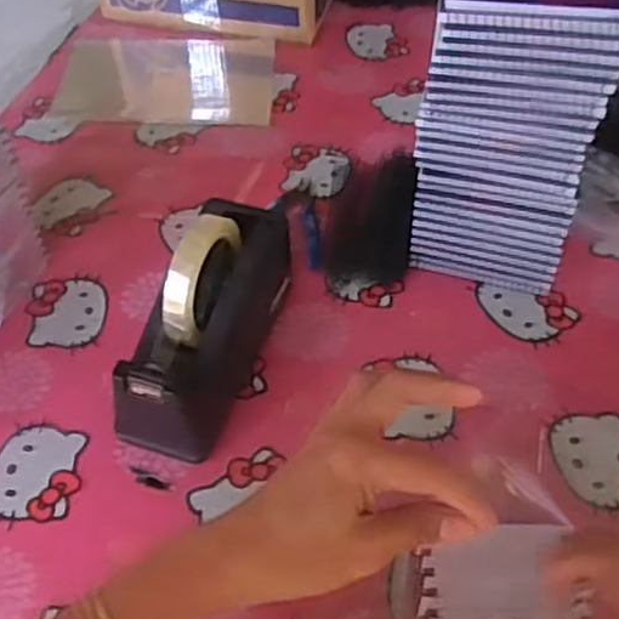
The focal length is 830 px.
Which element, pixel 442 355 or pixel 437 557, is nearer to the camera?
pixel 437 557

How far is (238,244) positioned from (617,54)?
0.32 m

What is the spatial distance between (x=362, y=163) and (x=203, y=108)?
35.2cm

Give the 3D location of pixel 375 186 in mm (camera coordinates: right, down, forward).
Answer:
(68, -127, 840)

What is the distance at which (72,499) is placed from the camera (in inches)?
25.39

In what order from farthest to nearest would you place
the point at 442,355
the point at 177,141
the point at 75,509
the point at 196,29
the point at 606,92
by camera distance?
the point at 196,29
the point at 177,141
the point at 442,355
the point at 75,509
the point at 606,92

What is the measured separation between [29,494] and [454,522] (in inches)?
14.55

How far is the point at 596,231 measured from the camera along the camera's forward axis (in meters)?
0.77

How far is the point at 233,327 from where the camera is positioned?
25.89 inches

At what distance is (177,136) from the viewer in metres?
0.93

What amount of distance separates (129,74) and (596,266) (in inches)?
27.13

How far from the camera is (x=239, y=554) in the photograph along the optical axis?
0.39 m

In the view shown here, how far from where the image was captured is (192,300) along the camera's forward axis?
0.64 m

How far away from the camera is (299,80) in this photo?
3.267 ft

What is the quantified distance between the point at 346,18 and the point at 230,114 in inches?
7.89

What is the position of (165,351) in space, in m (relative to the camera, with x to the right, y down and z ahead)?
(-0.108, 0.031, 0.626)

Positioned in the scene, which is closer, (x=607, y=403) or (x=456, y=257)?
(x=607, y=403)

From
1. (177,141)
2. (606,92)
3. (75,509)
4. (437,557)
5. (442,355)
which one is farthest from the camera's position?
(177,141)

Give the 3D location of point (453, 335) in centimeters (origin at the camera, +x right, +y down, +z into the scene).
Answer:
(12.9, 2.3, 74.0)

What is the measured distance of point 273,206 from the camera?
84.1 centimetres

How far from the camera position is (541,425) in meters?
0.67

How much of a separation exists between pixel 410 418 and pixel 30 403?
0.32 metres

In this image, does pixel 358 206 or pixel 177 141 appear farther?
pixel 177 141
